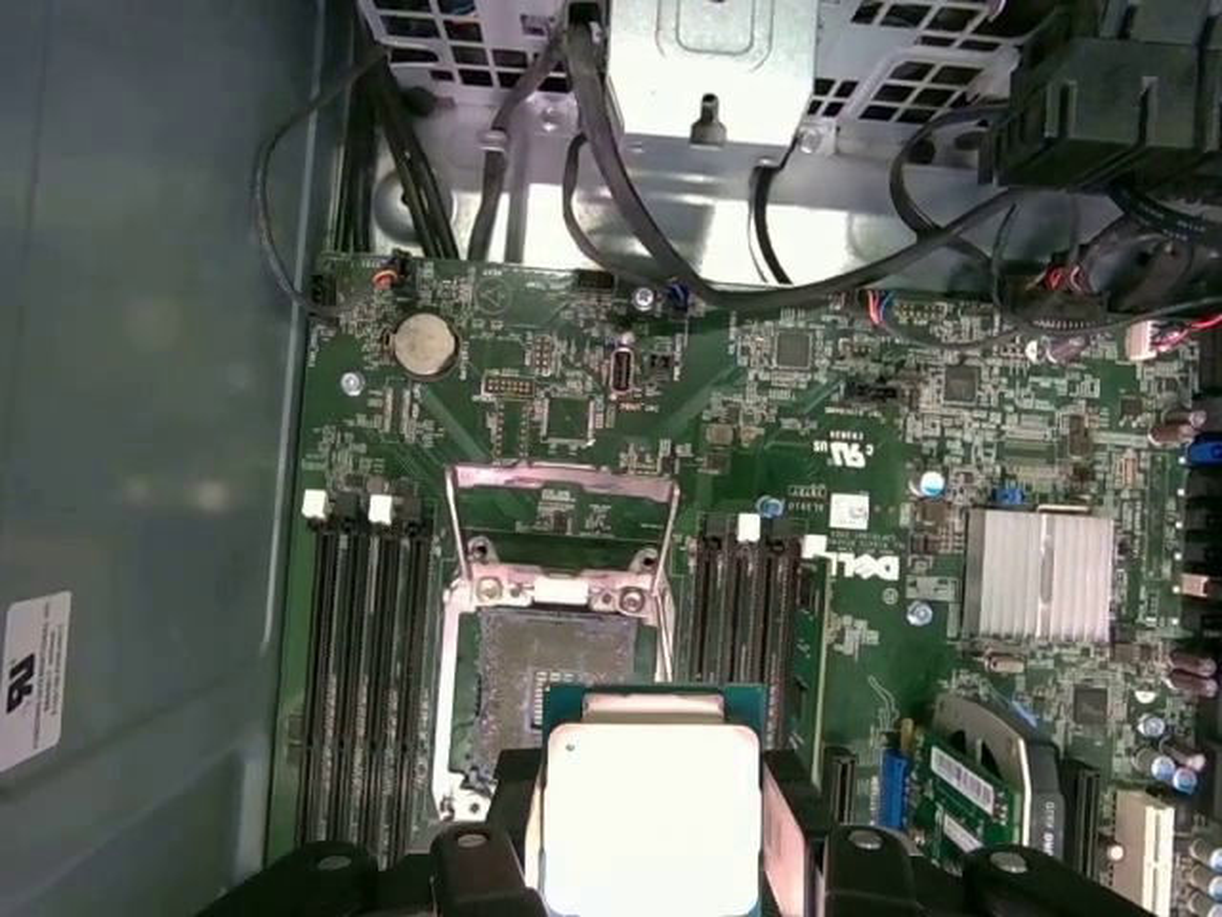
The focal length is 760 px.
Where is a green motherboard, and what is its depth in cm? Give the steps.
Position in the image: (795, 476)
Edge pixels: (291, 554), (1174, 616)
Size in pixels = sqrt((1174 - 291)^2 + (616 - 554)^2) = 885 px
True size ≈ 29.9 cm
Depth = focal length * true size / size in pixels = 760 * 29.9 / 885 = 25.7 cm
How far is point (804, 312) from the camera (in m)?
0.26
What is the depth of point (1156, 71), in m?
0.18
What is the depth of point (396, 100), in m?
0.26
